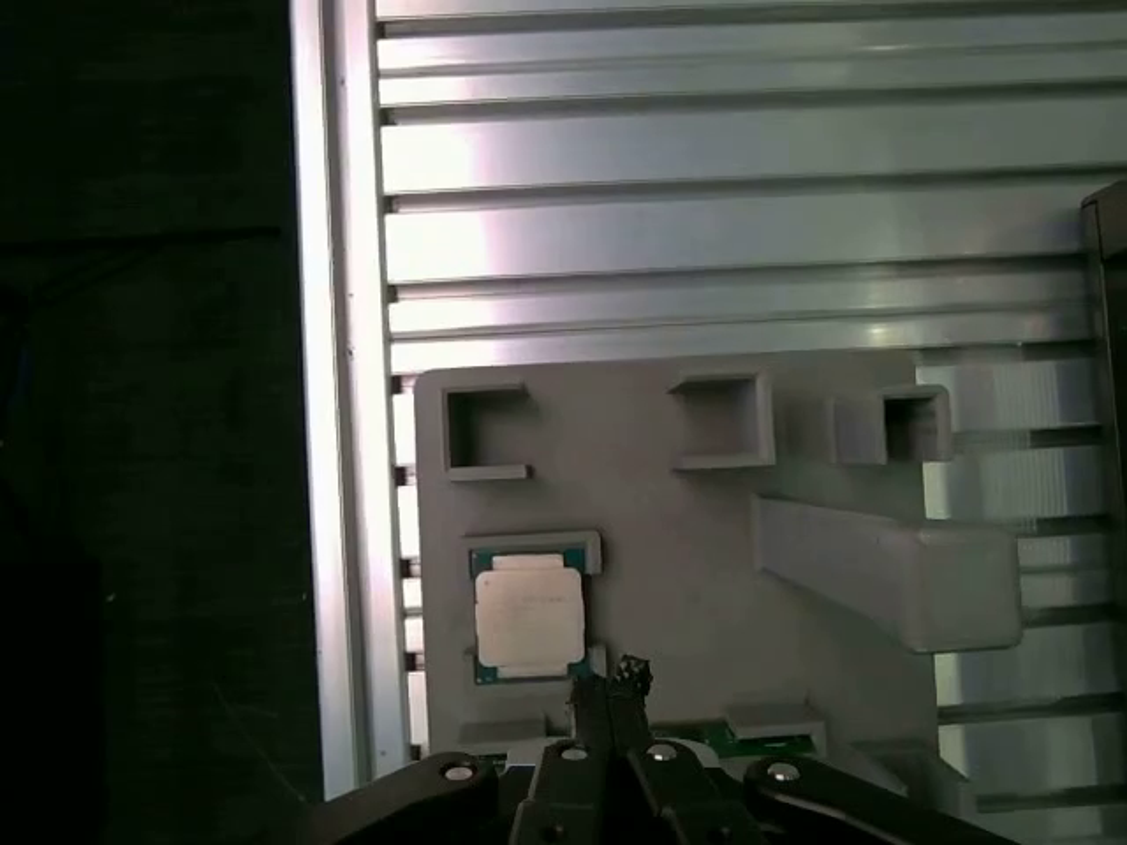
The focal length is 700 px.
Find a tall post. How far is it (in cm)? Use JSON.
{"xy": [890, 564], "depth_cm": 16.7}
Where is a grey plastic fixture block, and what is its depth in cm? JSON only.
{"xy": [705, 529], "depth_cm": 29.9}
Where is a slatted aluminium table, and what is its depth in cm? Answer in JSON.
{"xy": [705, 176], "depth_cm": 31.1}
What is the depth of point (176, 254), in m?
1.15
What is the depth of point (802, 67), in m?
0.31
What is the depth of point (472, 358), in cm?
30.7
